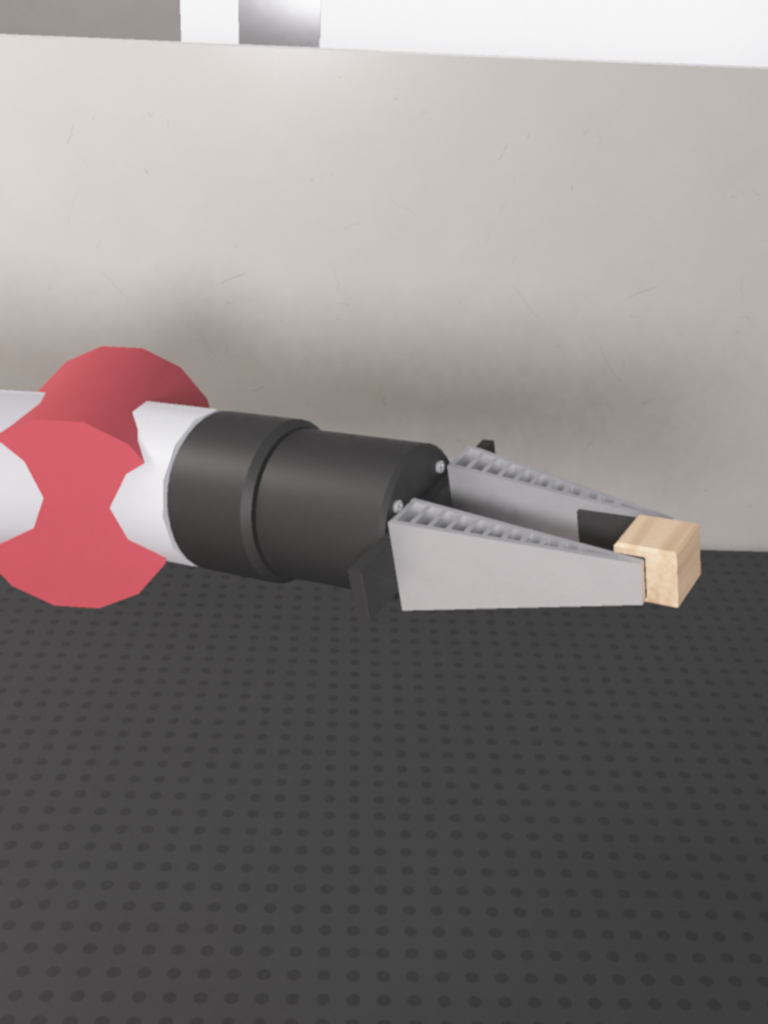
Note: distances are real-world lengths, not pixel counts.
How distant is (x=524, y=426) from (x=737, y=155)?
270mm

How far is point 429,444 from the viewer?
1.528 ft

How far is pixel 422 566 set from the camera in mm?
436

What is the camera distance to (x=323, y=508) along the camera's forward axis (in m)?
0.454

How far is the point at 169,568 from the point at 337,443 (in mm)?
528

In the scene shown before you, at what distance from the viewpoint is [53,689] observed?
2.653 ft

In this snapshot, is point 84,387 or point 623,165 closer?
point 84,387

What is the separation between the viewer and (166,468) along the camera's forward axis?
491 mm

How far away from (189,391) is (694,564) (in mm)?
271

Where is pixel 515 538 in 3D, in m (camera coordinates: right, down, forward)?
(0.048, 0.010, 0.426)

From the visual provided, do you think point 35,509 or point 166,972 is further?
point 166,972

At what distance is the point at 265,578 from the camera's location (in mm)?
490

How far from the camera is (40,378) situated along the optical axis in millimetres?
973

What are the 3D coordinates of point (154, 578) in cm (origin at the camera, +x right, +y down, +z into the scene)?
(-18.6, 5.4, 95.2)

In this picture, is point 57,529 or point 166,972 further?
point 166,972

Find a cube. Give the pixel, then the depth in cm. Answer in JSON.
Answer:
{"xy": [664, 556], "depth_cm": 40.2}

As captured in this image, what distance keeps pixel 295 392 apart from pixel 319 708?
0.297 meters

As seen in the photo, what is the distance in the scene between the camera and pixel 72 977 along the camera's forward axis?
589 millimetres
